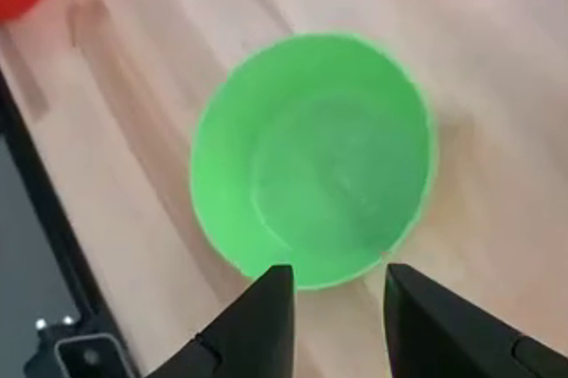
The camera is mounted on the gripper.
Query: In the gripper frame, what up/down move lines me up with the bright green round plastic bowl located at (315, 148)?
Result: Down by 2.7 centimeters.
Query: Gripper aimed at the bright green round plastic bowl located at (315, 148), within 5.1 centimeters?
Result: Yep.
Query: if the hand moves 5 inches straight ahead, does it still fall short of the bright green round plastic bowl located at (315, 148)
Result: Yep.
